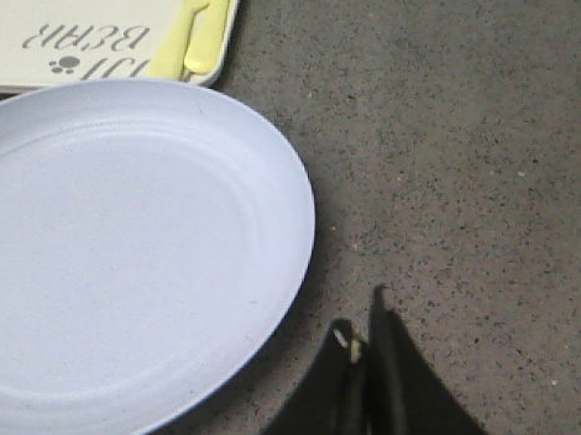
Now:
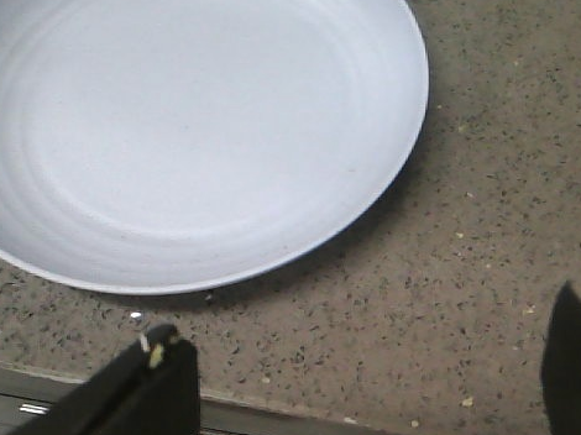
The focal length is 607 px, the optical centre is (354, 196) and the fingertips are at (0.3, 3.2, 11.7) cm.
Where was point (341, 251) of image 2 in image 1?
[250, 384]
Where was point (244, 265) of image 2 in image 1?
[151, 416]
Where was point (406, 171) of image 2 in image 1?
[307, 294]
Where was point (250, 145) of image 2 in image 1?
[153, 293]
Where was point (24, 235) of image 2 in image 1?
out of view
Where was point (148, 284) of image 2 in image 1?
out of view
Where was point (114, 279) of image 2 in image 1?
out of view
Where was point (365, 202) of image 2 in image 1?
[264, 334]
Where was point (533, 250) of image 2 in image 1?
[432, 353]
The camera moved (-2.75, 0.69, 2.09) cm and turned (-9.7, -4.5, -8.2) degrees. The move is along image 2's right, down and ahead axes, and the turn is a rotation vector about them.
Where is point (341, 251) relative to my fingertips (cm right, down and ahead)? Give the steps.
Match in image 1: (250, 384)
Lens distortion: small
With the camera's turn undone = (250, 384) rotated by (9.7, 4.5, 8.2) degrees = (284, 262)
Parallax in x = 284 - 341 = -57 px
Pixels from centre = 284 - 354 = -70 px
Depth = (focal length * move right - pixels from centre * move ahead) / parallax = (607 * (-2.75) - (-70) * 2.09) / (-57) = (-1669.25 - (-146.3)) / (-57) = -1522.95 / (-57) = 26.7 cm
Right of the camera = (x - centre x) * depth / focal length = (341 - 354) * 26.7 / 607 = -0.6 cm
Down from the camera = (y - centre y) * depth / focal length = (251 - 196) * 26.7 / 607 = 2.4 cm
Offset = (right, down, depth) - fingertips = (-0.6, 2.4, 26.7) - (0.3, 3.2, 11.7) = (-0.9, -0.8, 15.0) cm
Would the fingertips close on that exact spot? no
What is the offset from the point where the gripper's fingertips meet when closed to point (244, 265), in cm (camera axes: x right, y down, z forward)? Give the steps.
Match in image 1: (151, 416)
Lens distortion: small
With the camera's turn undone = (151, 416) rotated by (9.7, 4.5, 8.2) degrees = (190, 277)
Parallax in x = 190 - 244 = -54 px
Pixels from centre = 190 - 354 = -164 px
Depth = (focal length * move right - pixels from centre * move ahead) / parallax = (607 * (-2.75) - (-164) * 2.09) / (-54) = (-1669.25 - (-342.76)) / (-54) = -1326.49 / (-54) = 24.6 cm
Right of the camera = (x - centre x) * depth / focal length = (244 - 354) * 24.6 / 607 = -4.5 cm
Down from the camera = (y - centre y) * depth / focal length = (265 - 196) * 24.6 / 607 = 2.8 cm
Offset = (right, down, depth) - fingertips = (-4.5, 2.8, 24.6) - (0.3, 3.2, 11.7) = (-4.8, -0.4, 12.9) cm
Would the fingertips close on that exact spot? no
